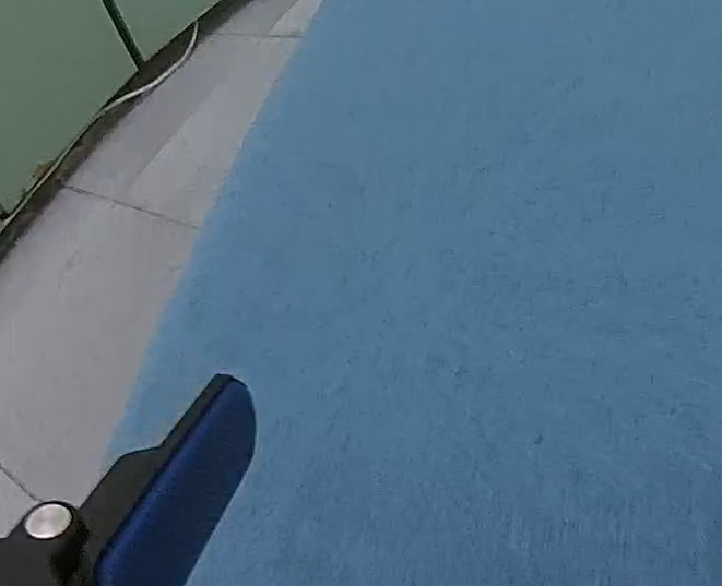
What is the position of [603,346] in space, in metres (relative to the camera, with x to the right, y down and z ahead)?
(0.064, 0.016, 0.171)

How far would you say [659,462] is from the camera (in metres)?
0.149

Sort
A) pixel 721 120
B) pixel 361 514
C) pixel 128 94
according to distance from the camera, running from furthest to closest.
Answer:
1. pixel 128 94
2. pixel 721 120
3. pixel 361 514

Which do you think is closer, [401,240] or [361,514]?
[361,514]

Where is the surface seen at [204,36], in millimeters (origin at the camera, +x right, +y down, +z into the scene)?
(-384, -568, 1444)

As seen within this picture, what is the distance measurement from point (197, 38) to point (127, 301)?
0.731m

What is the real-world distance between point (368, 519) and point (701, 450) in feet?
0.279

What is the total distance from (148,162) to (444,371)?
1144 mm

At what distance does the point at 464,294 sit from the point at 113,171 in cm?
118.4

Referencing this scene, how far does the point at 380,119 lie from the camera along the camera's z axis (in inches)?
10.07

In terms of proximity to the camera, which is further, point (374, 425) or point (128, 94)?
point (128, 94)

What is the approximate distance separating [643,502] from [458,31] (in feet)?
0.706

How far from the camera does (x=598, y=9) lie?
0.259 metres

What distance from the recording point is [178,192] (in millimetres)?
1128

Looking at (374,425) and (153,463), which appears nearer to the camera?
(153,463)

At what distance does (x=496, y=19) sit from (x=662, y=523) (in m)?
0.223

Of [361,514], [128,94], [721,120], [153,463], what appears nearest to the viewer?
[153,463]

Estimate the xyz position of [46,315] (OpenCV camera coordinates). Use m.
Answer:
(-0.545, 0.058, 1.064)

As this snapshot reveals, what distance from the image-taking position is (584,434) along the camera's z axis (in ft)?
0.524

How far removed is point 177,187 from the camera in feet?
3.747

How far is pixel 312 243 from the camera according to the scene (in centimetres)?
22.7

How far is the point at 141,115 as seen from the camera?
1.322 m

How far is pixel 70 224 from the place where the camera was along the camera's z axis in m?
1.185
